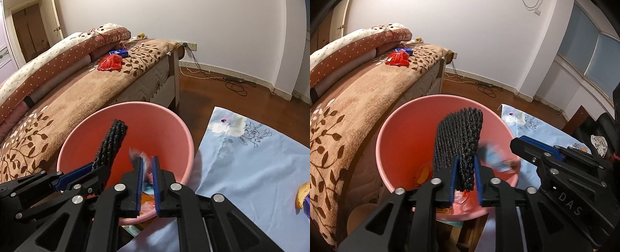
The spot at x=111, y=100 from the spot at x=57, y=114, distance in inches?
Roughly 6.7 inches.

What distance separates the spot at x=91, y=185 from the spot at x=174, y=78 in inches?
Roughly 34.0 inches.

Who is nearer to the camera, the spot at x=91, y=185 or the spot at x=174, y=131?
The spot at x=91, y=185.

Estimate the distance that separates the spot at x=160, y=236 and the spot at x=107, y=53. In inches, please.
Roughly 29.1 inches.

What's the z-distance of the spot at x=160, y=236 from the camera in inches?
Roughly 5.0 inches.

